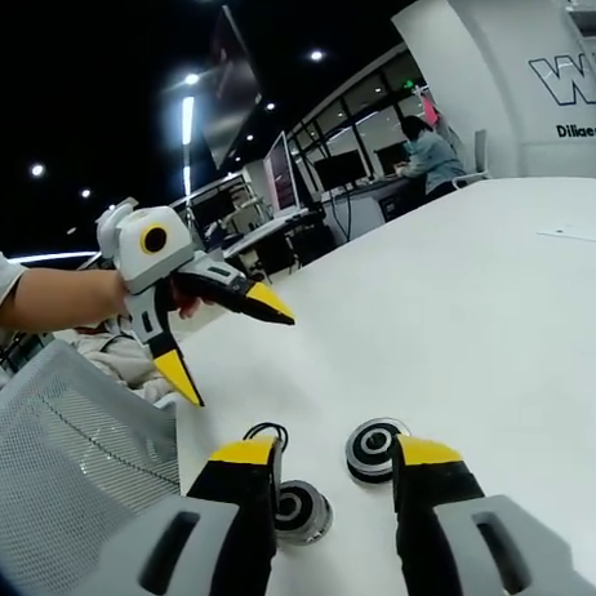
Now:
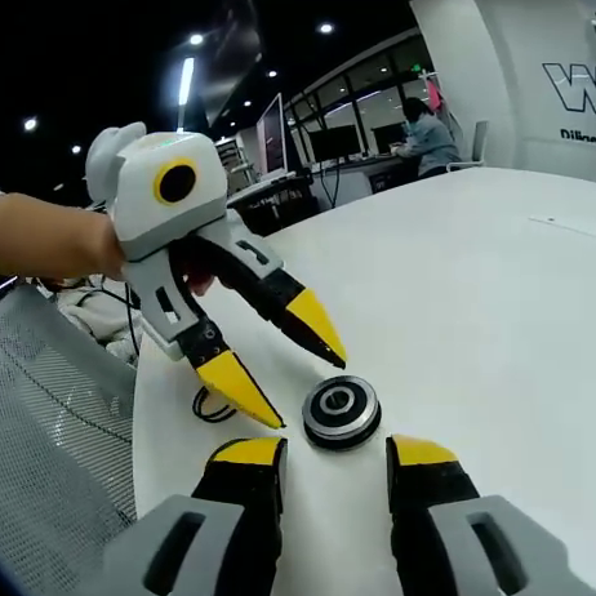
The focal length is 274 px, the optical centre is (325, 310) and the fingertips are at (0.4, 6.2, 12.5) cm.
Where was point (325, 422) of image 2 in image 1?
[366, 461]
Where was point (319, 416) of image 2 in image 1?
[360, 455]
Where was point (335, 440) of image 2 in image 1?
[376, 475]
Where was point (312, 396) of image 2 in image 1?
[354, 438]
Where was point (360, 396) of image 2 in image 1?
[395, 434]
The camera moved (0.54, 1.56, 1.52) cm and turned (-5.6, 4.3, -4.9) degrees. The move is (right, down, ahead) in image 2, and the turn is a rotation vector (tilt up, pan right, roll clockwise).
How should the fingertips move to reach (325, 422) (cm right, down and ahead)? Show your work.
In image 1: (366, 461)
Lens distortion: too large to triangulate
Estimated depth ≈ 13.4 cm
Right of the camera ≈ 0.0 cm
Down from the camera ≈ 5.8 cm
Offset = (right, down, depth) - fingertips = (0.0, 5.8, 13.4) - (0.4, 6.2, 12.5) = (-0.4, -0.4, 0.9) cm
Between the fingers? maybe
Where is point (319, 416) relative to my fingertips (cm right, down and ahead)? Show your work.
In image 1: (360, 455)
Lens distortion: too large to triangulate
Estimated depth ≈ 13.8 cm
Right of the camera ≈ -0.3 cm
Down from the camera ≈ 5.6 cm
Offset = (right, down, depth) - fingertips = (-0.3, 5.6, 13.8) - (0.4, 6.2, 12.5) = (-0.7, -0.6, 1.3) cm
Between the fingers? maybe
